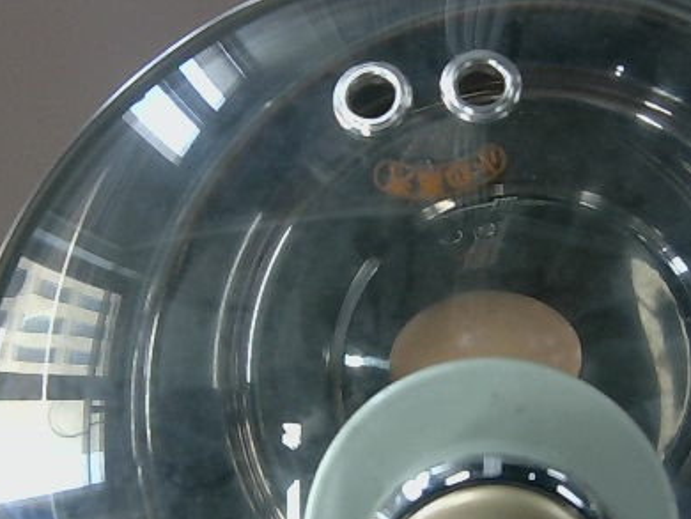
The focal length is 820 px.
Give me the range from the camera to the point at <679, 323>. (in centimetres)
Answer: About 22.5 cm.
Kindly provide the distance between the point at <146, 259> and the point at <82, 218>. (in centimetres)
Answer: About 2.1 cm.
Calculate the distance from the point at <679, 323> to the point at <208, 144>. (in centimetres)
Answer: About 13.7 cm.
